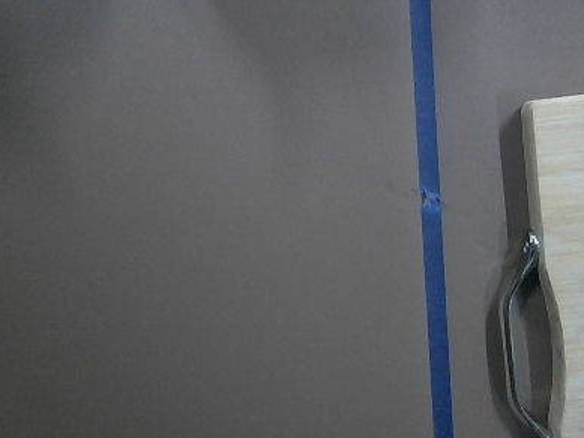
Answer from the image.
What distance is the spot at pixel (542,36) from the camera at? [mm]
About 324 mm
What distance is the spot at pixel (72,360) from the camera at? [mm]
About 356 mm
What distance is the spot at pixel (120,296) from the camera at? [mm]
About 351 mm
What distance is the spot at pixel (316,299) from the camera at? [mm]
About 345 mm
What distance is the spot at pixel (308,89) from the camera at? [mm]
About 335 mm
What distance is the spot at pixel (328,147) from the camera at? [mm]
About 337 mm
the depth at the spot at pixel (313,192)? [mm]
About 340 mm
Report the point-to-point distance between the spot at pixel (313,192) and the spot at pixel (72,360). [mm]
About 144 mm
